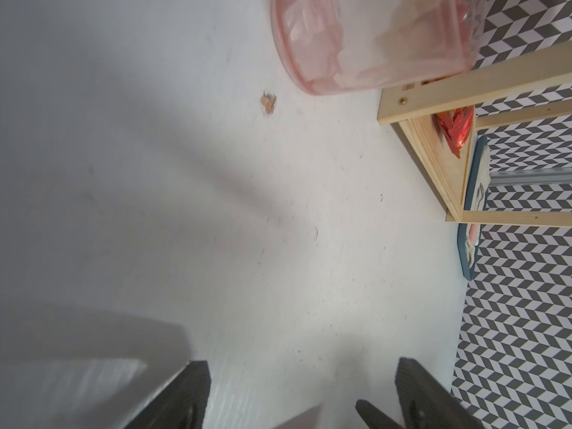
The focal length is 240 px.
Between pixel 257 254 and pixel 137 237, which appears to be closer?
pixel 137 237

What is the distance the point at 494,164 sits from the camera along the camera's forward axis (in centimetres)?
71.6

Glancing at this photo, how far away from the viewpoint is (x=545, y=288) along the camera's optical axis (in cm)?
61.1

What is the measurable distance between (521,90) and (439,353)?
0.48m

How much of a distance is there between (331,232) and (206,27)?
0.13 meters

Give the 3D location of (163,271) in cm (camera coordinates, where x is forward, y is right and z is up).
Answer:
(9.4, -4.8, -2.1)

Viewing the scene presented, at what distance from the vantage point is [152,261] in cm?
9.1

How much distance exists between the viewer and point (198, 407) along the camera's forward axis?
8.0 cm

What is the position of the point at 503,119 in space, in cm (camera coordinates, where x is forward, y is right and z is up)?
(40.4, 36.5, 15.0)

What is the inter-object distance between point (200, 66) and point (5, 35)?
53 mm

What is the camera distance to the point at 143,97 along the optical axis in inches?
3.48

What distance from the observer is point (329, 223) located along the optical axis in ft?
0.57

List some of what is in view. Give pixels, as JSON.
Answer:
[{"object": "pink cup", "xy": [373, 45]}]

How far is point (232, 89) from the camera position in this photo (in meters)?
0.11

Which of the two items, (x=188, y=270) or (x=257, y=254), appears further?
(x=257, y=254)

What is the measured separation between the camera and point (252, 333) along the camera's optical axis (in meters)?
0.13

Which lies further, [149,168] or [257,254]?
[257,254]

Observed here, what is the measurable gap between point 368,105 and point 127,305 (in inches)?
8.10
